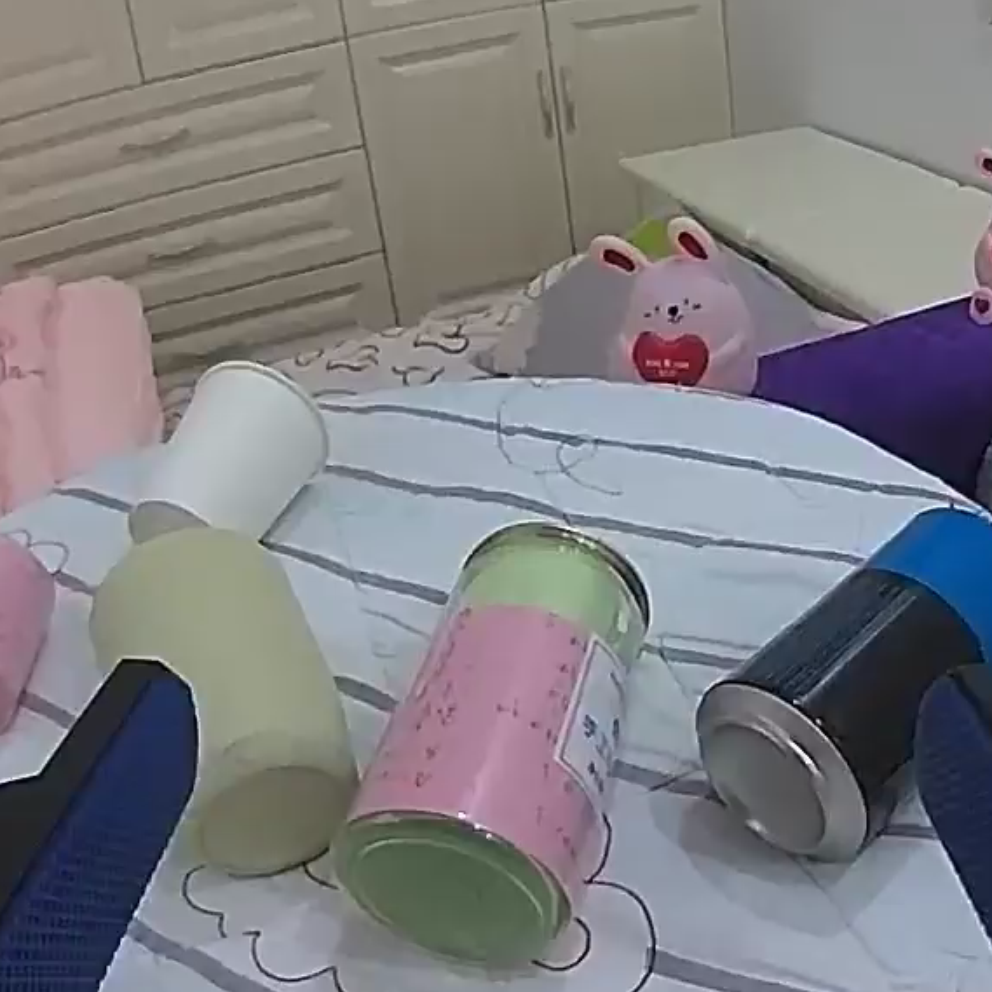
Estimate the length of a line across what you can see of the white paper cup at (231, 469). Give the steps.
True size: about 6.1 cm
Edge pixels: (172, 434), (289, 503)
Size in the image = sqrt((289 - 172)^2 + (503 - 434)^2) = 136 px
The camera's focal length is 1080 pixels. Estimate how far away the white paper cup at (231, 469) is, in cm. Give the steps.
Distance = focal length * true size / size in the image = 1080 * 6.1 / 136 = 48.4 cm
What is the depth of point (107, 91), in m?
1.856
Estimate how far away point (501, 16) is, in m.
2.045
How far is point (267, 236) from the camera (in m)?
2.067
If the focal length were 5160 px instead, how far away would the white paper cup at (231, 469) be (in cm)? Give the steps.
Distance = focal length * true size / size in the image = 5160 * 6.1 / 136 = 231.4 cm
